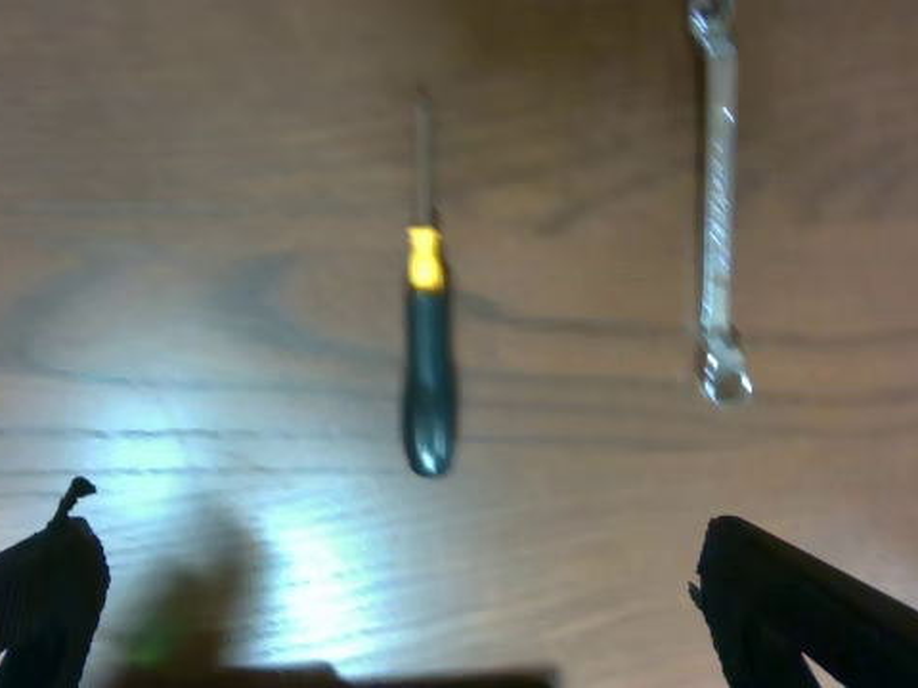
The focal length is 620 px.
(1) With x increasing rightward, is the step dx from the small wrench at (727, 385) to the image centre positive?
Solution: no
(2) If the arm on the image's right takes whichever of the two is further right, which does it take, the screwdriver at (429, 404) or the small wrench at (727, 385)?
Solution: the small wrench
